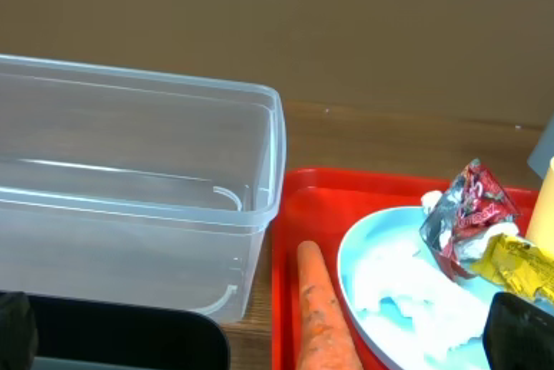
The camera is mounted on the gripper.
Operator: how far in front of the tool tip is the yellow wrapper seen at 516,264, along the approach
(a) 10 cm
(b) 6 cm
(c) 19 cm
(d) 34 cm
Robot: c
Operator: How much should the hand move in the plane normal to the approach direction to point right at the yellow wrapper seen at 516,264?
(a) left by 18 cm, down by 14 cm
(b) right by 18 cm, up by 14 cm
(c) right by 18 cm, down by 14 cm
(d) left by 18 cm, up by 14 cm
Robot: c
